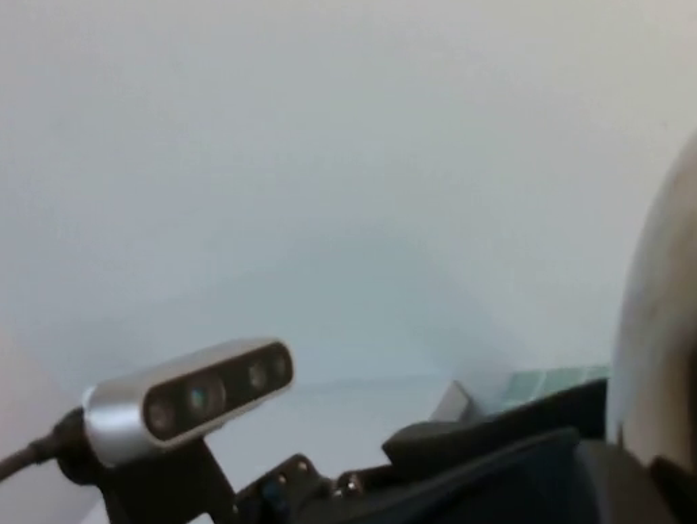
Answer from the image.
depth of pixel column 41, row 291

Around 48.0 in.

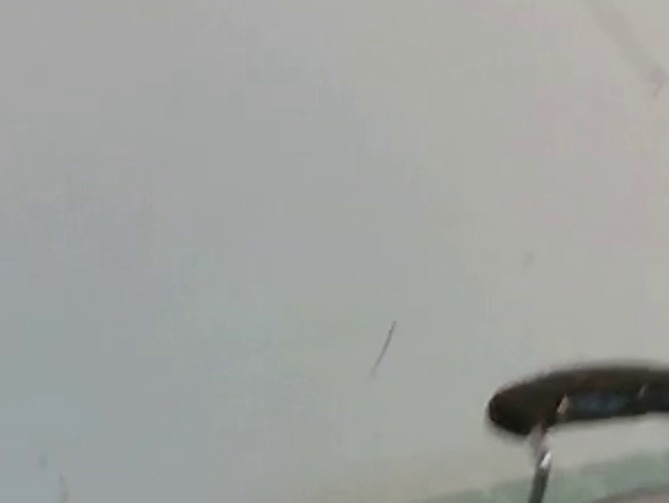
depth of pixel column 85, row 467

Around 23.3 in.

